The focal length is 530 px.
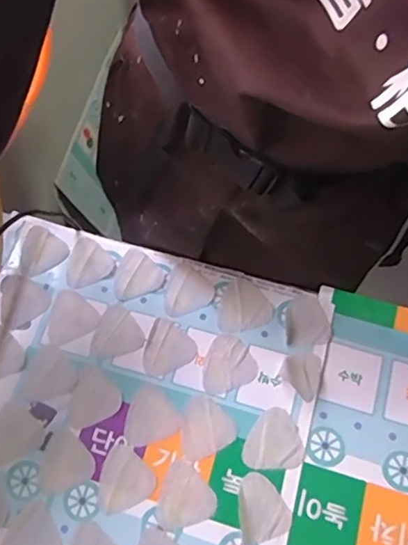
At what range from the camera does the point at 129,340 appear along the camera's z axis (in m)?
0.58

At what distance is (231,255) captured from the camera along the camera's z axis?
613mm

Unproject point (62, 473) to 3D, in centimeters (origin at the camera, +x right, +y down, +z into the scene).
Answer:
(-14.7, 20.7, 51.7)

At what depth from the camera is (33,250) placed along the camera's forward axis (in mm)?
616

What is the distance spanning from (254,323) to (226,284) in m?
0.06

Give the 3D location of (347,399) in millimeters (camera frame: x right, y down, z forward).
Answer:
(150, 138, 580)

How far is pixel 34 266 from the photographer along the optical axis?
607 millimetres

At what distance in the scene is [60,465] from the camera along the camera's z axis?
1.709 ft

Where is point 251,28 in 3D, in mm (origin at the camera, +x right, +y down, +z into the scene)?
(27, -148, 343)

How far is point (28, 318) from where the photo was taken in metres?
0.58

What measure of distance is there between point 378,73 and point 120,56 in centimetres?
31.2

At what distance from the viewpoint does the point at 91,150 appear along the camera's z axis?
4.120 ft

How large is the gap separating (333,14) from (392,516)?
1.487 ft

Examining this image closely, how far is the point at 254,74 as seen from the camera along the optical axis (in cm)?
33.2

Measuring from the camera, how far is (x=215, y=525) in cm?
50.6
